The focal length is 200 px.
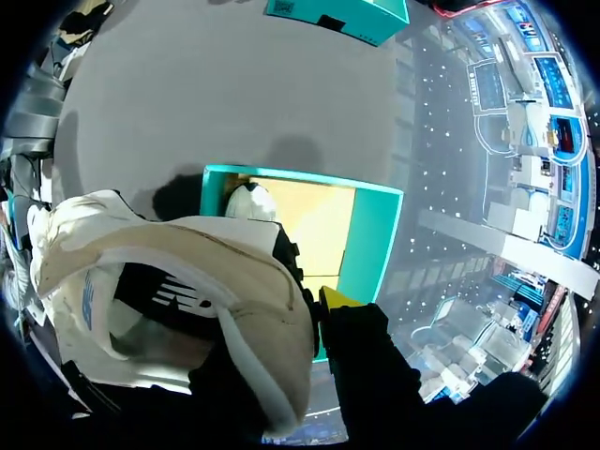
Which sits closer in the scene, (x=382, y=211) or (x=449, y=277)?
(x=382, y=211)

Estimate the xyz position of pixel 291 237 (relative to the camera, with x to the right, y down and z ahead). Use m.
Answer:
(-0.023, 0.043, 0.407)

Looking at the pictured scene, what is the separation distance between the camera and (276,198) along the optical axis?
381mm

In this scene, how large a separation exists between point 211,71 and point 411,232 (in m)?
0.639

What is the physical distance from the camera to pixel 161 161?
31.3cm

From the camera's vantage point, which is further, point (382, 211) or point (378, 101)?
point (378, 101)

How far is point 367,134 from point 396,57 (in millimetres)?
287

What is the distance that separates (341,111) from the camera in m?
0.382

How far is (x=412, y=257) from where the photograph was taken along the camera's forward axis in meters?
0.528

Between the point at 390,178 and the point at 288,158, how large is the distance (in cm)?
25.4

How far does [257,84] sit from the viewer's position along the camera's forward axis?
0.329 meters

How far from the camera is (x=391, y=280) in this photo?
0.525 metres

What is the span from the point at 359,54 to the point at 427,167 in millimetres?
359

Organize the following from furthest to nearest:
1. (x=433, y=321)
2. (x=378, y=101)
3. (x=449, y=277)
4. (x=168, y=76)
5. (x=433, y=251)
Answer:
(x=433, y=321)
(x=449, y=277)
(x=433, y=251)
(x=378, y=101)
(x=168, y=76)

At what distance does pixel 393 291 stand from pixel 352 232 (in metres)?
0.287

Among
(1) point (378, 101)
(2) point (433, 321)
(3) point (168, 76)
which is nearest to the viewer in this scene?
(3) point (168, 76)

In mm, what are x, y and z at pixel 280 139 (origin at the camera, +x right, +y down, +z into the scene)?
(-42, -151, 367)

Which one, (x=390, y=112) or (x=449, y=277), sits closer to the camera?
(x=390, y=112)

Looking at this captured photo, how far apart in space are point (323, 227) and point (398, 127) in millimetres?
319

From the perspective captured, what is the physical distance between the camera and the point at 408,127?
16.95 inches

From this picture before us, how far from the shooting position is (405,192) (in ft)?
1.539

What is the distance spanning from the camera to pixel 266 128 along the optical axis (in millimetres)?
355

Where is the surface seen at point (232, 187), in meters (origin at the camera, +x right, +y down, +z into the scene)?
(-0.131, -0.054, 0.353)
